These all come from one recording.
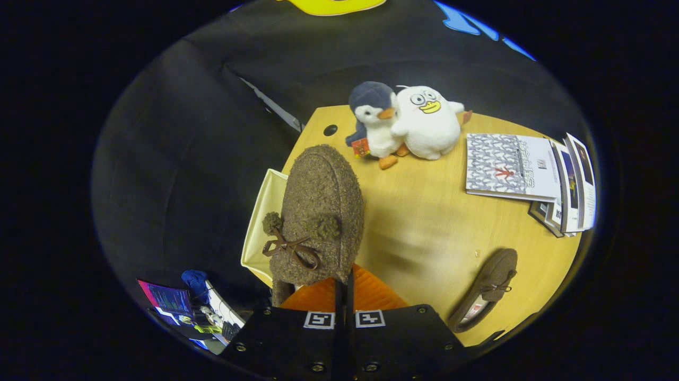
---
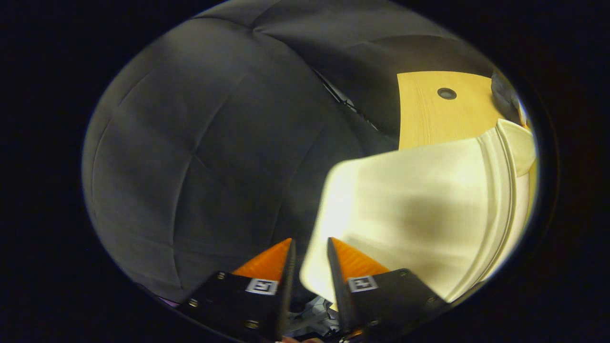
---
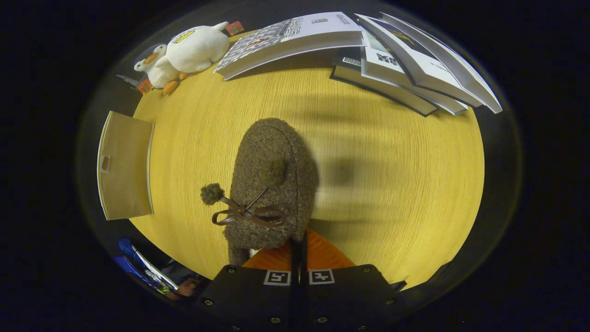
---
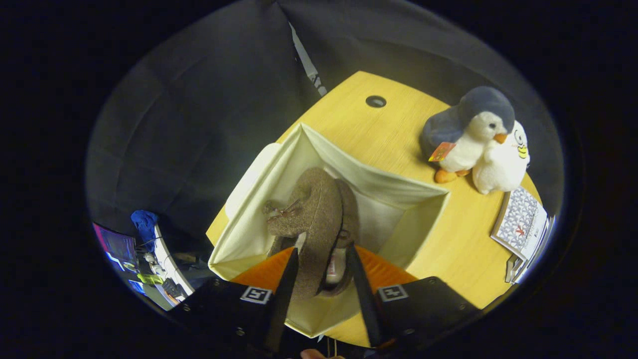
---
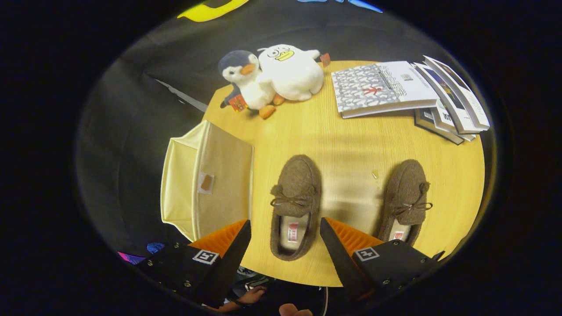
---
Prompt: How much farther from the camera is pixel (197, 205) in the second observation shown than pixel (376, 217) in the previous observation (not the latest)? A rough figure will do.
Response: 7 cm

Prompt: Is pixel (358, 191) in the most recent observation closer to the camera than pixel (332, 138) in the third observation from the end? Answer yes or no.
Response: No

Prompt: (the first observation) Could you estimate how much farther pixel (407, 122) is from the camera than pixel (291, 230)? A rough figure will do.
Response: 18 cm

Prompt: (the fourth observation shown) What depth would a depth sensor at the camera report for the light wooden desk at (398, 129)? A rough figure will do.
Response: 35 cm

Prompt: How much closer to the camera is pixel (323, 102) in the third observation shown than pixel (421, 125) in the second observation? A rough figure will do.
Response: 9 cm

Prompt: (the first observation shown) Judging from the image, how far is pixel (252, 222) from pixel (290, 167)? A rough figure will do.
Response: 32 cm

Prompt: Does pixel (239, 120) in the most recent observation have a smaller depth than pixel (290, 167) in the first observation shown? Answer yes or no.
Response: Yes

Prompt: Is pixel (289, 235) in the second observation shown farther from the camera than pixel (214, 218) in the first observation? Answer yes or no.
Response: No

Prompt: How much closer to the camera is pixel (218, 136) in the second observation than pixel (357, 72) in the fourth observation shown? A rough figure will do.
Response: 9 cm

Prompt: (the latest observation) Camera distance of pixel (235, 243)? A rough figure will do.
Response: 9 cm

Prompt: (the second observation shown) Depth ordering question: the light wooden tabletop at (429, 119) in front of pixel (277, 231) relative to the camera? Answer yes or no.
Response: Yes

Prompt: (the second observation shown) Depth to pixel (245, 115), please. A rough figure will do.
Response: 41 cm

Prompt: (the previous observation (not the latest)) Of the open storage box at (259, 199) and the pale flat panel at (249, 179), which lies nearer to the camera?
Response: The open storage box

